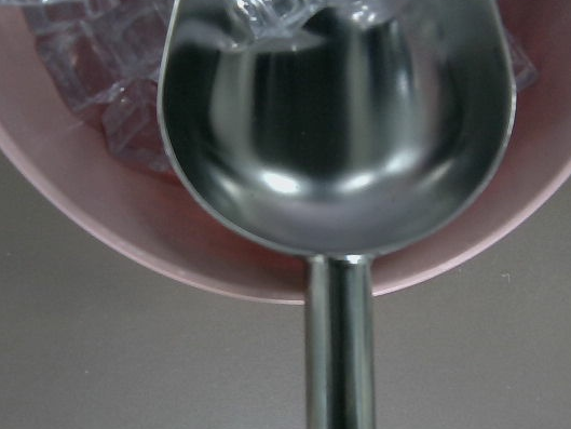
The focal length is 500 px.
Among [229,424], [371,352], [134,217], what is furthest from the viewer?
[229,424]

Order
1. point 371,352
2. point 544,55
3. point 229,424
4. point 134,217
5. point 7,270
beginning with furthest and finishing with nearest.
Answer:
point 229,424 → point 7,270 → point 544,55 → point 134,217 → point 371,352

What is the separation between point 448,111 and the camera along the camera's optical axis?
0.14 meters

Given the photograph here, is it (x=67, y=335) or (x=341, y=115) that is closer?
(x=341, y=115)

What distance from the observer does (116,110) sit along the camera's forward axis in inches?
7.06

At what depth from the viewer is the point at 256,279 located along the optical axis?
6.08 inches

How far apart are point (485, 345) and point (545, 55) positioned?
154 millimetres

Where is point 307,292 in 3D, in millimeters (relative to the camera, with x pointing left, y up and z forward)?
(-5, -19, 119)

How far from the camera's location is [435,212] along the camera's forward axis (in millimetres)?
131

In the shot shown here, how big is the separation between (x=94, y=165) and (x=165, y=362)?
0.12 metres

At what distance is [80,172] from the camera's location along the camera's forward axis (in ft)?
0.50

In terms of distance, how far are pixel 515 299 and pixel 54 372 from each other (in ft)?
0.77

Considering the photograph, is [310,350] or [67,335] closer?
[310,350]

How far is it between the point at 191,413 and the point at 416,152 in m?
0.18

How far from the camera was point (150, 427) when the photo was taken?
0.24 m

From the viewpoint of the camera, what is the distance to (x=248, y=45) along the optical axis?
14.2 cm

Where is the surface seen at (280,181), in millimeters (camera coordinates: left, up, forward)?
(1, 9, 134)

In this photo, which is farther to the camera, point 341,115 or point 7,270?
point 7,270

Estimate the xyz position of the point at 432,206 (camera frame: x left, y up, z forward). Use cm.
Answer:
(-3.9, 0.2, 13.2)

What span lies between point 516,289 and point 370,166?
17.0cm

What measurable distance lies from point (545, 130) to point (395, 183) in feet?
0.24

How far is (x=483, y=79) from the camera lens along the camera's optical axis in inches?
5.41

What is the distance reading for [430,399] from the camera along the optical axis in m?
0.27
